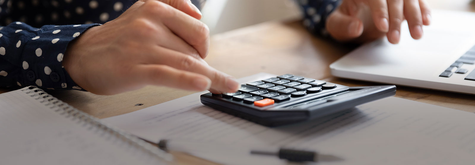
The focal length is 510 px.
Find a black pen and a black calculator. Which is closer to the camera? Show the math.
Black pen: at (245, 150), depth ≈ 38.3 cm
Black calculator: at (293, 99), depth ≈ 44.7 cm
Comparison: 38.3 < 44.7
Closer: black pen
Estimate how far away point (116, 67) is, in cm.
46.1
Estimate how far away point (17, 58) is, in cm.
53.9
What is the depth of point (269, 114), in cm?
41.8
